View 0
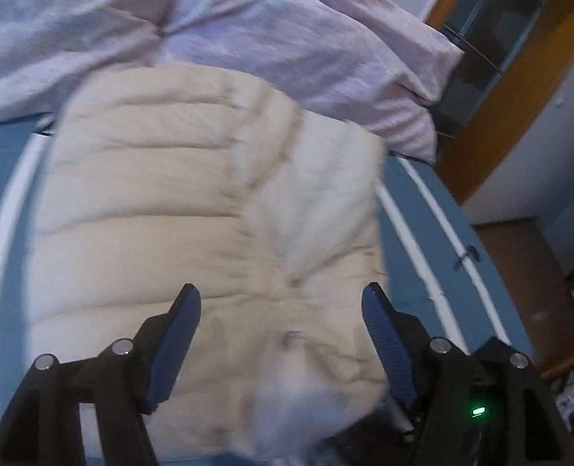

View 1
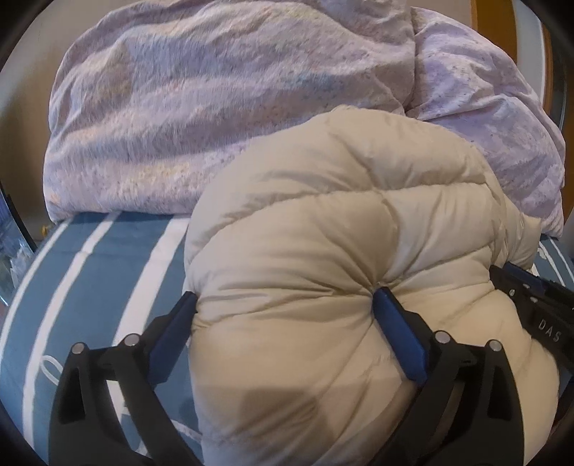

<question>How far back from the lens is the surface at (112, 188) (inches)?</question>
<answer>8.4 inches</answer>
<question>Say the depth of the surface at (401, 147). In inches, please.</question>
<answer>3.7 inches</answer>
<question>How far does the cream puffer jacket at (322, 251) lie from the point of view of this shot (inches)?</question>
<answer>3.3 inches</answer>
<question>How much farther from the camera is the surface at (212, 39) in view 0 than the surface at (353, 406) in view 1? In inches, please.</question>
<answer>10.9 inches</answer>
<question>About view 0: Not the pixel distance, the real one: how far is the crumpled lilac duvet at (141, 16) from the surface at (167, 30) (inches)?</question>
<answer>2.0 inches</answer>
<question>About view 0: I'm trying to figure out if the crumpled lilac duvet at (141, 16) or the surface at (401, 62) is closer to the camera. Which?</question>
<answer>the crumpled lilac duvet at (141, 16)</answer>
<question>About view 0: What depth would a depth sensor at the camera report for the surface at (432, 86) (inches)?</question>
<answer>20.0 inches</answer>
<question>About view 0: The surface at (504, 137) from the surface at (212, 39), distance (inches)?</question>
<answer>57.9 inches</answer>
